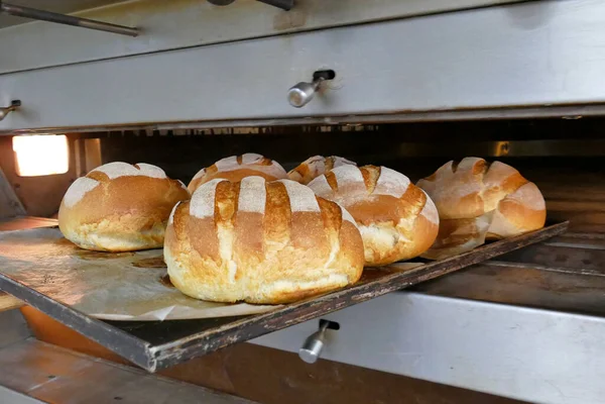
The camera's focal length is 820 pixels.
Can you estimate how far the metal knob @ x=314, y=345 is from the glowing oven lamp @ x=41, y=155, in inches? 39.9 inches
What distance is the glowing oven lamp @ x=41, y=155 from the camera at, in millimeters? Maybe 1774 millimeters.
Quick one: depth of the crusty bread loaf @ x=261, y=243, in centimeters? Approximately 91.5 centimeters.
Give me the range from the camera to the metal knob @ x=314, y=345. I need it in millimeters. It's 992 millimeters away.
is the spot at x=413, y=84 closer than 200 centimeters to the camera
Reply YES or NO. YES.
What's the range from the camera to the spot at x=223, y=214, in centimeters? The depth is 95.0 centimeters.
